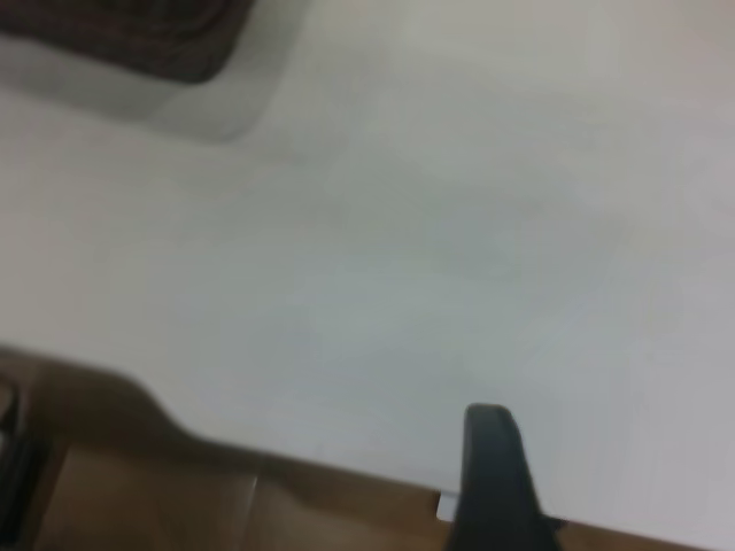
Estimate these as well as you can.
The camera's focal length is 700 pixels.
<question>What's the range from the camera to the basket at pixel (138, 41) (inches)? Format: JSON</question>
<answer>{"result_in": 14.5}</answer>
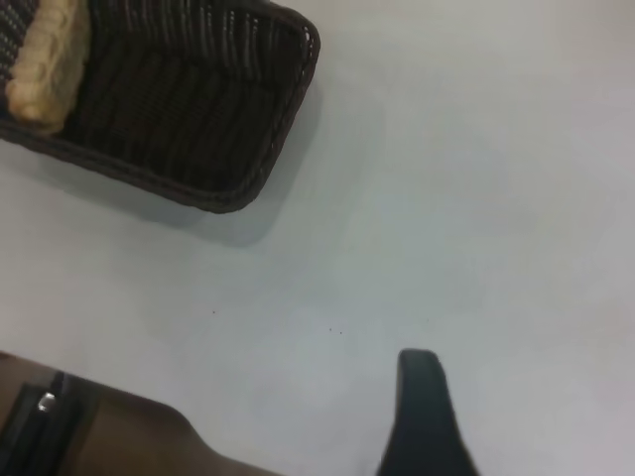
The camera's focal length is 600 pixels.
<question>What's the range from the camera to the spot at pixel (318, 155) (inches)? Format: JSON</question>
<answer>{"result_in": 23.5}</answer>
